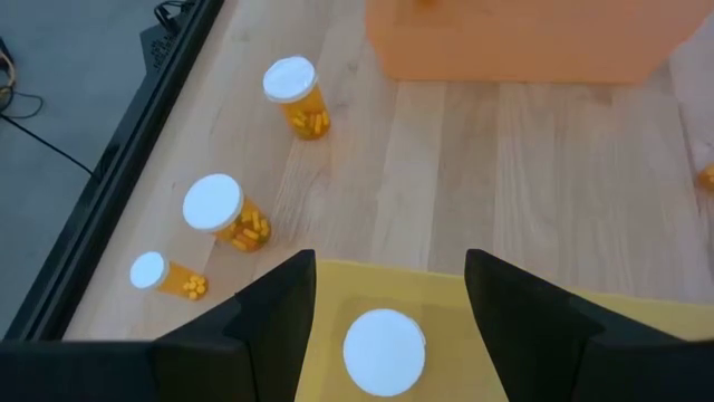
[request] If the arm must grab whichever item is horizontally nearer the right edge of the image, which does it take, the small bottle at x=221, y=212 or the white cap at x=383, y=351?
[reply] the white cap
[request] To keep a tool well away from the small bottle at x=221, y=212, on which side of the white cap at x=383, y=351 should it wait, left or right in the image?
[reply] right
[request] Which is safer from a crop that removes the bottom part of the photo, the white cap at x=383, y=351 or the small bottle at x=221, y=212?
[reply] the small bottle
